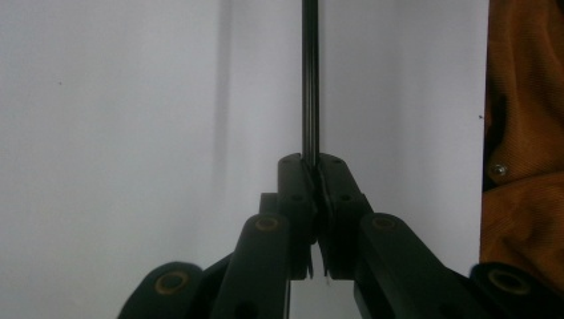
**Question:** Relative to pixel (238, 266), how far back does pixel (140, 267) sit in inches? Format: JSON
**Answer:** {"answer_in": 3.4}

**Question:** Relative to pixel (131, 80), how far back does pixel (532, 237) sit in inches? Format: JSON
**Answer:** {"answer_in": 2.1}

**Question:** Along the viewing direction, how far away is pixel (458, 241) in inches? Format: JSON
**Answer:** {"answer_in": 6.3}

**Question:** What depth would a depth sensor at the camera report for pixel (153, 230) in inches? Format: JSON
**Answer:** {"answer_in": 5.8}

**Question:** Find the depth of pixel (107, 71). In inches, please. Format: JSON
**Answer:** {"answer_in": 6.0}

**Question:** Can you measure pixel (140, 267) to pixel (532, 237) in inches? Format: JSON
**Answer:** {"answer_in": 10.2}

